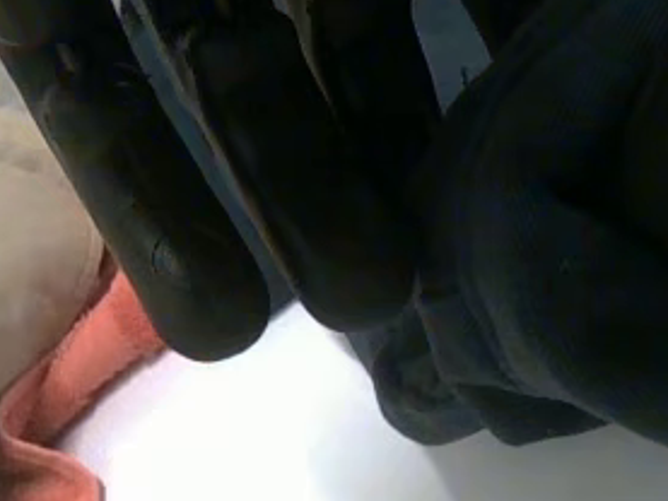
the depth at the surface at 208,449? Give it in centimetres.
28.8
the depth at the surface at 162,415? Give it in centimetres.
32.5
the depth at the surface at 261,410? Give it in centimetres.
28.0
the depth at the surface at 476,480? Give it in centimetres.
19.6
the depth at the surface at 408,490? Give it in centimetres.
21.0
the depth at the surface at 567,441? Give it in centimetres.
18.4
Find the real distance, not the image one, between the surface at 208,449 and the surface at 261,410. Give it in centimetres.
2.2
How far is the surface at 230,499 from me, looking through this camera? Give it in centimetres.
26.1
